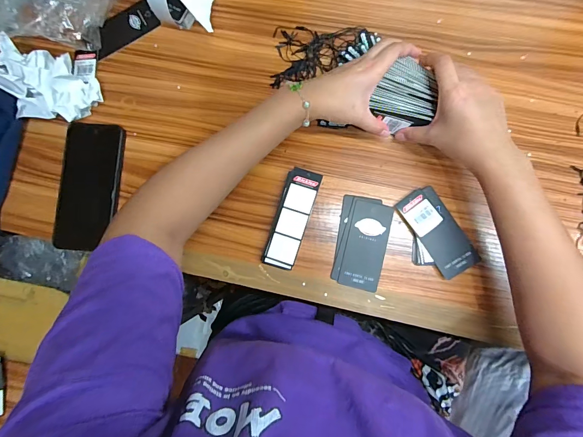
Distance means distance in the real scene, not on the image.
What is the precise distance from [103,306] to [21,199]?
1.158ft

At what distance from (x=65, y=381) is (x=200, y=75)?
39.4cm

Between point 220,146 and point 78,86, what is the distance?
26.3cm

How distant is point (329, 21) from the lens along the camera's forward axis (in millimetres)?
441

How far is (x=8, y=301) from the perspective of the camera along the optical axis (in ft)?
1.408

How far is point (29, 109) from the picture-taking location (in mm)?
421

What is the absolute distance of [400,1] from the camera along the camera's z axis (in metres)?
0.442

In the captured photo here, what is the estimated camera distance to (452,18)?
1.403 feet

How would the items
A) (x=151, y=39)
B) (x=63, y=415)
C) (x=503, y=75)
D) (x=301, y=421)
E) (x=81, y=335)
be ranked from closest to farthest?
(x=63, y=415), (x=81, y=335), (x=301, y=421), (x=503, y=75), (x=151, y=39)

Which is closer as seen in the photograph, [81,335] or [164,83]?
[81,335]

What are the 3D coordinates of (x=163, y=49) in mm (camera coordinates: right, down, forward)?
(-181, -239, 456)

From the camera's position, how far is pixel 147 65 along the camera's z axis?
1.488 ft

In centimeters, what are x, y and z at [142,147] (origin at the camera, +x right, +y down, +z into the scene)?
(-21.0, -9.9, 45.1)

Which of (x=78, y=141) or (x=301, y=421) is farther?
(x=78, y=141)

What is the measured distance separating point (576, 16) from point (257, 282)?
54.1cm

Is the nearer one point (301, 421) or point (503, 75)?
point (301, 421)

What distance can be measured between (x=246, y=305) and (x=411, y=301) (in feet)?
0.876

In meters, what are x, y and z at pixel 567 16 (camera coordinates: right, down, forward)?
(0.362, -0.265, 0.421)

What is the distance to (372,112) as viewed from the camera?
0.377 meters

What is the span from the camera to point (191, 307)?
717 millimetres

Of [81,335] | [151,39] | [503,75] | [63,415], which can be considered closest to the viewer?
[63,415]

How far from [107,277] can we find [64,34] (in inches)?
13.22

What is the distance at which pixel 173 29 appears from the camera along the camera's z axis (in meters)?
0.457
